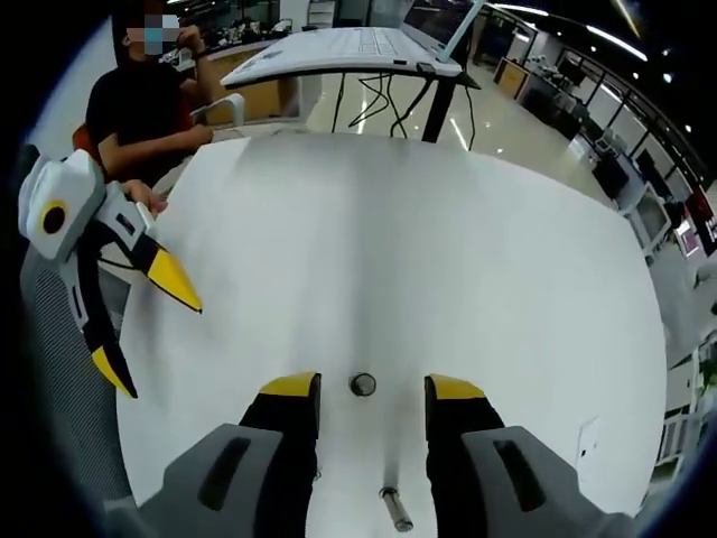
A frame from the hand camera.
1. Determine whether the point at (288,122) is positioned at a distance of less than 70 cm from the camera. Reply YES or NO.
NO
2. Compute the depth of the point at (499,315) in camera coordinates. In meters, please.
It's 0.219 m away.
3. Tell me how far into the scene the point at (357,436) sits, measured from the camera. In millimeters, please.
Looks like 159 mm.
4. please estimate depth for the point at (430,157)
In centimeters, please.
It's about 31.7 cm away.
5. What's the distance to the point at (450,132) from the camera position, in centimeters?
Its depth is about 183.6 cm.
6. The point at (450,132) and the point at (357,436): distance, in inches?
About 92.5 in.
